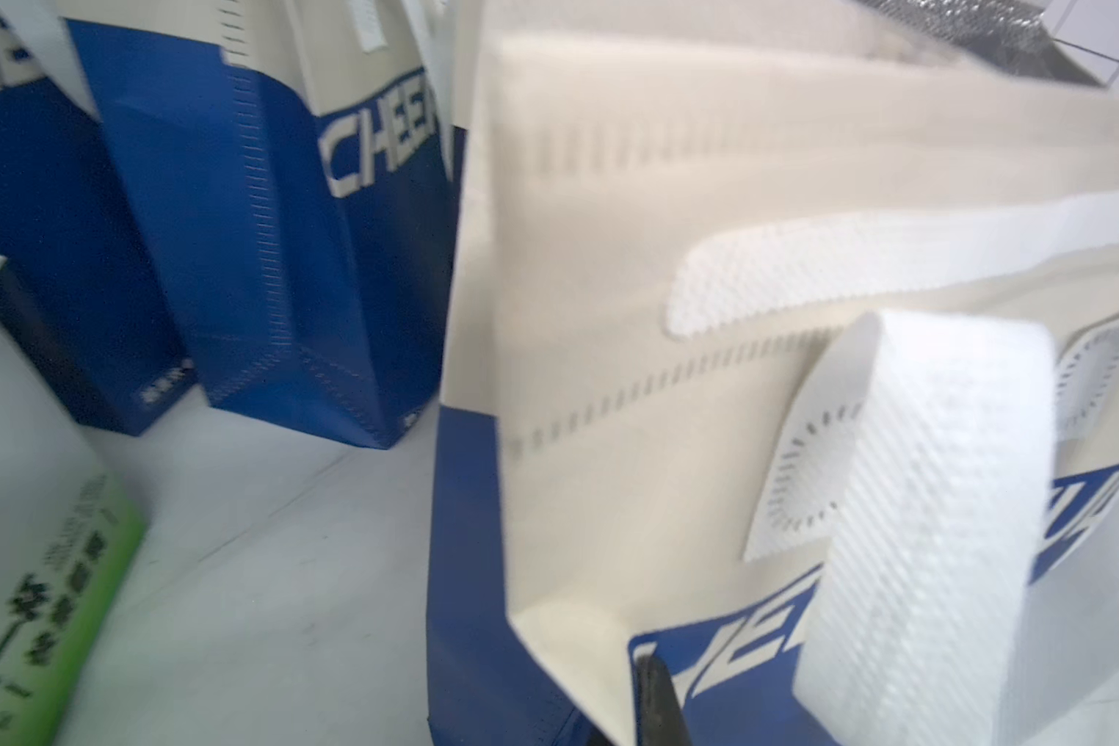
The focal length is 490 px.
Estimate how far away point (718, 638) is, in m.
0.101
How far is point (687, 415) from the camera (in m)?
0.066
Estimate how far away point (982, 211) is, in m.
0.070
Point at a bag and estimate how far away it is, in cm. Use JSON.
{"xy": [251, 64], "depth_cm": 18.4}
